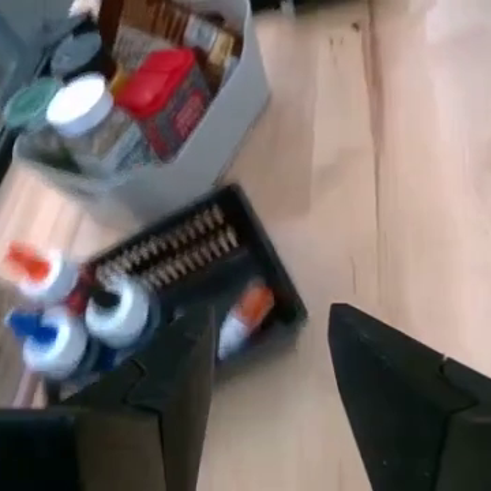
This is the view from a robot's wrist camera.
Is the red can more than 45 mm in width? yes
